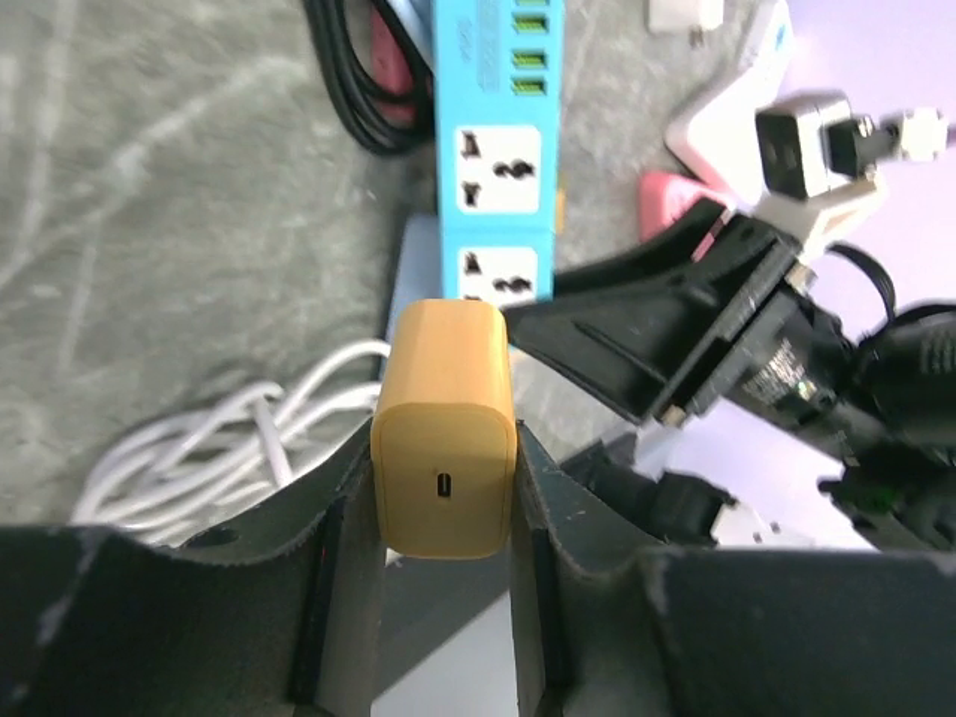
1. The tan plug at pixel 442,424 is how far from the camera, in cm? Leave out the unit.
11.1
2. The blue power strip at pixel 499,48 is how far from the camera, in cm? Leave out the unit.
22.9
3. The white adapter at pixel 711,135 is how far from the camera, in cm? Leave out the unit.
56.7
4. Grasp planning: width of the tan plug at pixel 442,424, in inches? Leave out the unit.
1.1
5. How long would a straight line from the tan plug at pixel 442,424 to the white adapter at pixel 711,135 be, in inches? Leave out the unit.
22.2
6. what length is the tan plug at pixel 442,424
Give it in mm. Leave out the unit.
60
